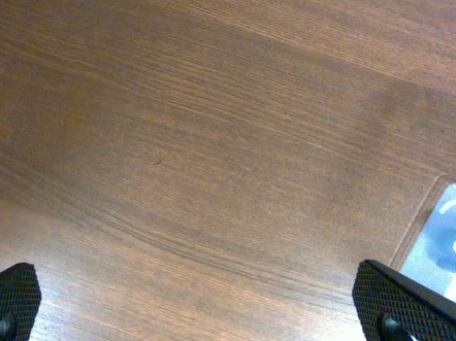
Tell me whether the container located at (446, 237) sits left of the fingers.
nope
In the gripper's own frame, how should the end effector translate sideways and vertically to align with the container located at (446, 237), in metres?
0.273 to the right / 0.164 down
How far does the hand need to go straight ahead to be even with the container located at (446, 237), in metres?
0.221
